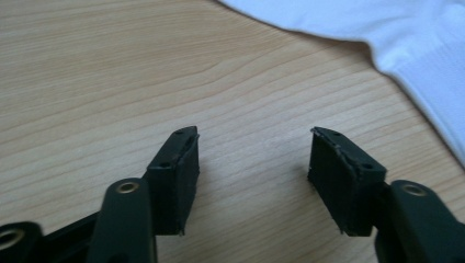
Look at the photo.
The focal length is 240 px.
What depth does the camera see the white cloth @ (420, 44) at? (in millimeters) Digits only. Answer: 148
